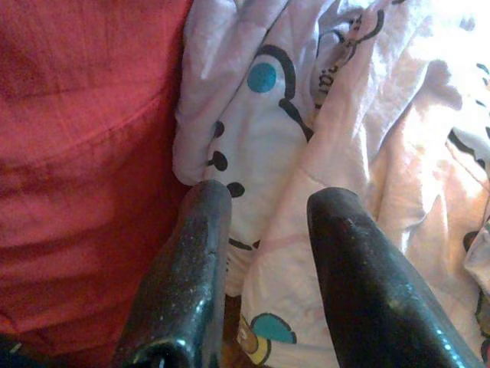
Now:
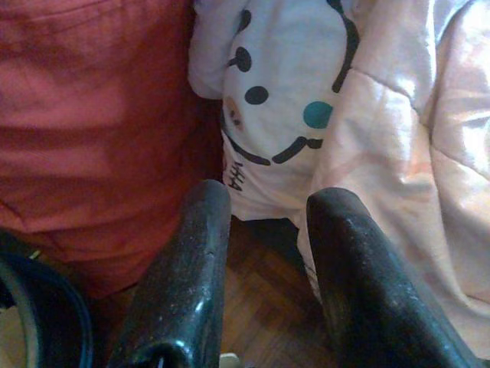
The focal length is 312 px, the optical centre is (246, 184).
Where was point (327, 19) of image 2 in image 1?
[288, 129]
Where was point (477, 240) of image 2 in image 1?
hidden
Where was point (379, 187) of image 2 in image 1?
hidden
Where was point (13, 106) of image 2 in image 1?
[12, 229]
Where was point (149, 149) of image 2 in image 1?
[137, 238]
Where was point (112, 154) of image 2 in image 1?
[102, 250]
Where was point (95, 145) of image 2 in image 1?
[85, 245]
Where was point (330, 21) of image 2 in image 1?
[290, 130]
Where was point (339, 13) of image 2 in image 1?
[298, 123]
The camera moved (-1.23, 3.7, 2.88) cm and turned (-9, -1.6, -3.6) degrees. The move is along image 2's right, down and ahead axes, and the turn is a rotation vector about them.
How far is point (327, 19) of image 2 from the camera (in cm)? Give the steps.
Same point in image 1: (288, 129)
Lens distortion: small
Corrected for the turn = (288, 129) rotated by (9, 1.6, 3.6) degrees = (304, 79)
Parallax in y = 79 - 19 = 60 px
Pixels from centre = 79 - 184 = -105 px
Depth = (focal length · move down - pixels from centre · move ahead) / parallax = (312 · 3.7 - (-105) · 2.88) / 60 = (1154.4 - (-302.4)) / 60 = 1456.8 / 60 = 24.3 cm
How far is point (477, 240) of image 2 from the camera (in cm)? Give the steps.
Same point in image 1: hidden, so can't triangulate
Depth by eye ≈ 21.3 cm
